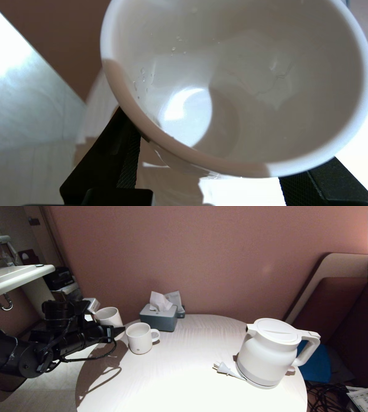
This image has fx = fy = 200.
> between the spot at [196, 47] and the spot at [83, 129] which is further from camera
spot at [83, 129]
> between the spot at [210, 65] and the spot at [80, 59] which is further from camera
spot at [80, 59]
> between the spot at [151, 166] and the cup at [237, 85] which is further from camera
spot at [151, 166]
